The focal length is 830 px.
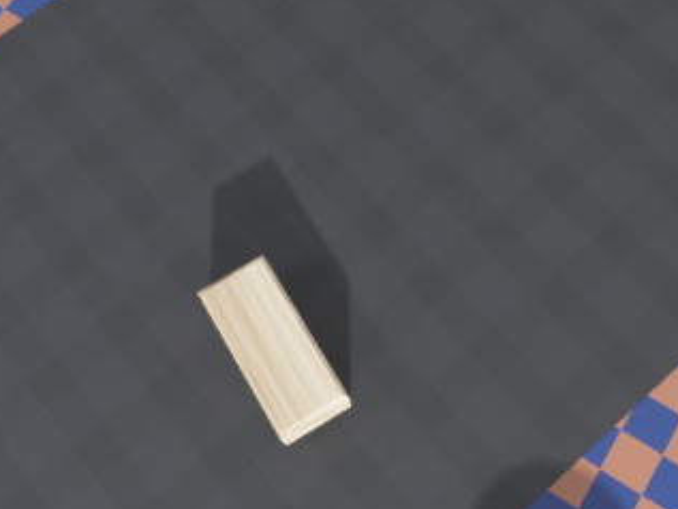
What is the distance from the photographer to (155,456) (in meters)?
0.277

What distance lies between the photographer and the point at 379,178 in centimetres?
30.6

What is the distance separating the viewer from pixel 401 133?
0.311 m

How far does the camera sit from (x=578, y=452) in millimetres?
272

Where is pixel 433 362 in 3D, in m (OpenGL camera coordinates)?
(0.032, -0.037, -0.283)

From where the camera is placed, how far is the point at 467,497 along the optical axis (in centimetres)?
26.9

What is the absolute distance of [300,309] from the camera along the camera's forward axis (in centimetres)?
29.1

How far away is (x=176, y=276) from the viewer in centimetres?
29.7

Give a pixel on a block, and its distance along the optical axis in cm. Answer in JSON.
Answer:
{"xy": [274, 349], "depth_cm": 26.4}

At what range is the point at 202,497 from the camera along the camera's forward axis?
0.273 meters

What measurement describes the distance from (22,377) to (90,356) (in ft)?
0.079

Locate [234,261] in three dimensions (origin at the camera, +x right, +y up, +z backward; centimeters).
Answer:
(-3.8, -0.3, -29.8)
